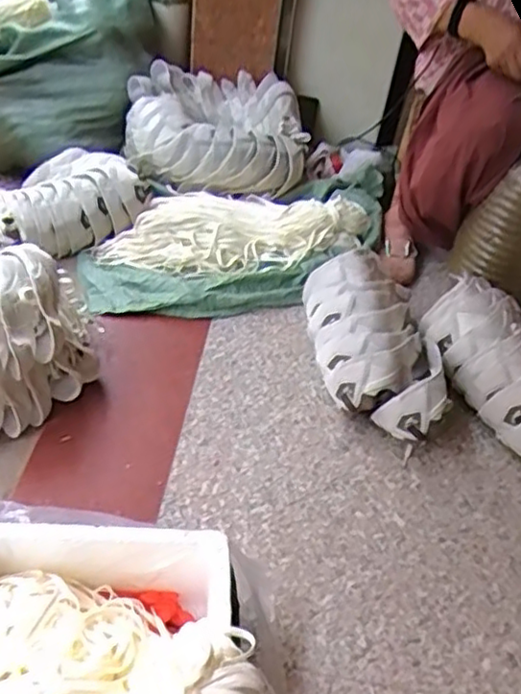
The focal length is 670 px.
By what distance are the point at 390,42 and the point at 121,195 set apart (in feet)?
2.45

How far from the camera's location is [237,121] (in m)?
1.57

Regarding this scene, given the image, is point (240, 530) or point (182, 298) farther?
point (182, 298)

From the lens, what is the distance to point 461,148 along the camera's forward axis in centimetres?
118.7

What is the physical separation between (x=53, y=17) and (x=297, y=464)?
111.8cm

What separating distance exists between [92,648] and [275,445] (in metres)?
0.47

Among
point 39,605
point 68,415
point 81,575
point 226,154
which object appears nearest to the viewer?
point 39,605

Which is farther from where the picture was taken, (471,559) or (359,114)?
(359,114)

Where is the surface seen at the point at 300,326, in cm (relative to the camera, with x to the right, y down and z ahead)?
(7.7, -3.8, 128.3)

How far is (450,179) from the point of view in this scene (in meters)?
1.24

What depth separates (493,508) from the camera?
1.04m

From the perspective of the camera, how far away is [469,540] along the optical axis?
3.249ft

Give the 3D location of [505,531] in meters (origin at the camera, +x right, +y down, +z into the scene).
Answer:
(0.369, 0.278, 1.009)

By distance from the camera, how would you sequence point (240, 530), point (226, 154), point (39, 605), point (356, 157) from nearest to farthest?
1. point (39, 605)
2. point (240, 530)
3. point (226, 154)
4. point (356, 157)

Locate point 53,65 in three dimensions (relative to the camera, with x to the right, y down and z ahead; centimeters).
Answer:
(-44.4, -60.1, 143.1)

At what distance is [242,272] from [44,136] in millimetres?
640

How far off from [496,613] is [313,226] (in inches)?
31.36

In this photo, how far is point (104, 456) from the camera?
101.4cm

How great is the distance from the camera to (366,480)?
1047mm

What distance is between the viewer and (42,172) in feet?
4.73

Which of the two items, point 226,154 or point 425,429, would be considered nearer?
point 425,429

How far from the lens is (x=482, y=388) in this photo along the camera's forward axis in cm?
110.4

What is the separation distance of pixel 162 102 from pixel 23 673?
3.825ft
